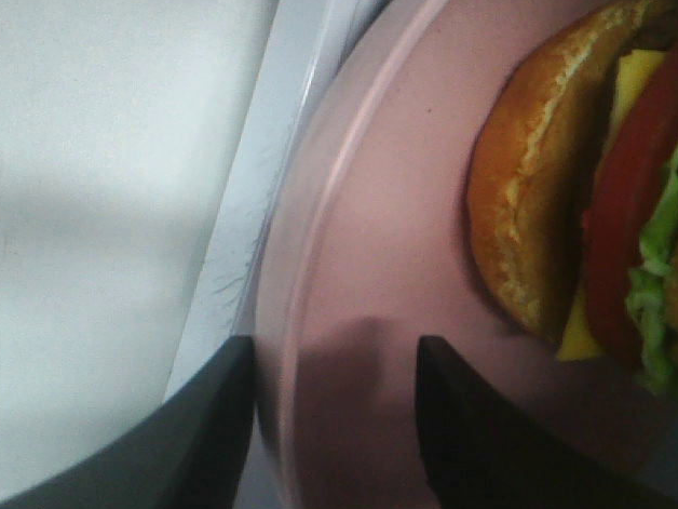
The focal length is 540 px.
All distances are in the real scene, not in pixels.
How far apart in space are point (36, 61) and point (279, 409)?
0.358 feet

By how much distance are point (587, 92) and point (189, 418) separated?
122mm

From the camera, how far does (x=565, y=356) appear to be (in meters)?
0.142

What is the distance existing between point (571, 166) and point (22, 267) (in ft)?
0.491

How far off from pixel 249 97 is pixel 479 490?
0.134m

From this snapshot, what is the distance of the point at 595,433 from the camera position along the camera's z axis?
213 millimetres

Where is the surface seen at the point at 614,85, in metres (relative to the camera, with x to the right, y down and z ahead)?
(0.065, -0.040, 0.127)

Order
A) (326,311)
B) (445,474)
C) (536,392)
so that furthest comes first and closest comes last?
(536,392) → (326,311) → (445,474)

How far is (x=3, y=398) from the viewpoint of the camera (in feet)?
0.508

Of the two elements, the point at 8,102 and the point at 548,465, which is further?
the point at 8,102

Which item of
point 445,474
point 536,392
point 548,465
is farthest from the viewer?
point 536,392

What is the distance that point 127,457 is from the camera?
7.2cm

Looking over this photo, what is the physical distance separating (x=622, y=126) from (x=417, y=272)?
0.062 meters

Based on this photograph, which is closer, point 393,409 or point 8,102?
point 8,102

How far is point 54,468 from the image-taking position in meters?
0.169

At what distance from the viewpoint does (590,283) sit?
129 mm

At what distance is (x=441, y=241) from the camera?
0.155 m

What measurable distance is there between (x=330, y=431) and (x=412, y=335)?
0.121 feet

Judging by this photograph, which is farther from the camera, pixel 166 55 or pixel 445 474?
pixel 166 55

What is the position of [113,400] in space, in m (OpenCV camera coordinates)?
(-0.071, 0.046, 0.174)

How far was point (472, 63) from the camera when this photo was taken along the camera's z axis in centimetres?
14.2

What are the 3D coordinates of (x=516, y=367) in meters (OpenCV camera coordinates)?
(0.063, 0.040, 0.194)

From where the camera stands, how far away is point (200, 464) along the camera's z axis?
7.3cm
